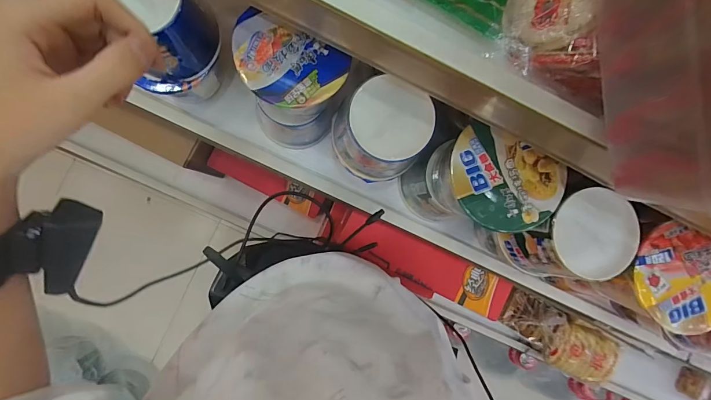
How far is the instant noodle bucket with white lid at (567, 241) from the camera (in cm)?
48.4
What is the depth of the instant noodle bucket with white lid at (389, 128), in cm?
47.6
